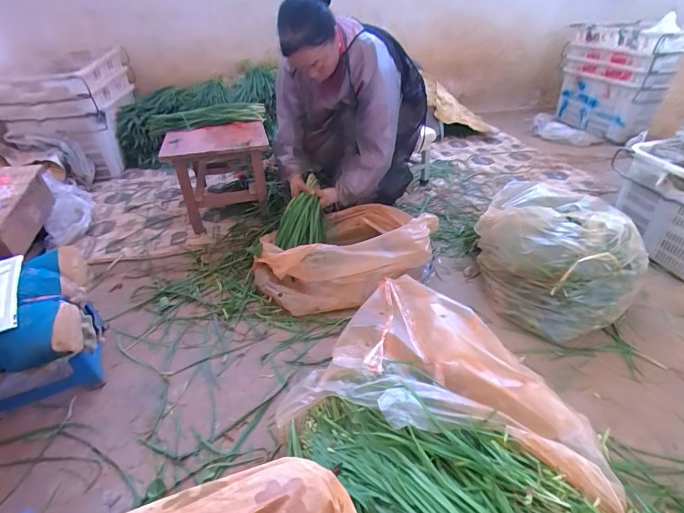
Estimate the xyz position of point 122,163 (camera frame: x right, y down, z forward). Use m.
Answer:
(-1.054, -0.447, 1.778)

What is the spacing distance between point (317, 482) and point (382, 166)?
1.00 metres

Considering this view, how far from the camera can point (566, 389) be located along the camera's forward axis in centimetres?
92.5

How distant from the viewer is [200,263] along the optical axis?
4.379 feet

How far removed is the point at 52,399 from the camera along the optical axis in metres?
0.92

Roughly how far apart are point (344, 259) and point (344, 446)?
21.29 inches

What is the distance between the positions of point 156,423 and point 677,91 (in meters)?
2.13

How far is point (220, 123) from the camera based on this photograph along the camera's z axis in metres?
1.42

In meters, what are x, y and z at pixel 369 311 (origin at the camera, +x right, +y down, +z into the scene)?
(0.077, 0.157, 1.051)

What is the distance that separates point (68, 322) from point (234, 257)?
55.7cm

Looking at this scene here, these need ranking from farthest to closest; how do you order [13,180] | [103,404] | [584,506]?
1. [13,180]
2. [103,404]
3. [584,506]

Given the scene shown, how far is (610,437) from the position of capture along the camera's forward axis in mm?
820

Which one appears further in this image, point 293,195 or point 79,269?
point 293,195

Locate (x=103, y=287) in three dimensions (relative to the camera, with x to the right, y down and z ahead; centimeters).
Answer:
(-79.6, 10.5, 123.5)

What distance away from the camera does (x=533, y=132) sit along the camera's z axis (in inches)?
81.91

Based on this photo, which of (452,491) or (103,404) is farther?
(103,404)

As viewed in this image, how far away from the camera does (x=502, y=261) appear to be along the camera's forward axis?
1.09m

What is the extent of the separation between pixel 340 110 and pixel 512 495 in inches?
44.35

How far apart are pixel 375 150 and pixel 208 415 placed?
2.936 feet

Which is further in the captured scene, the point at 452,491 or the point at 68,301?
the point at 68,301

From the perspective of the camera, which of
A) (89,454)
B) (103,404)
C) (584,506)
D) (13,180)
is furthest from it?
(13,180)

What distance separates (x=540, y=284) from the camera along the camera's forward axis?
102.6 cm

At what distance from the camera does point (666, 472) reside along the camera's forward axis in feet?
2.48
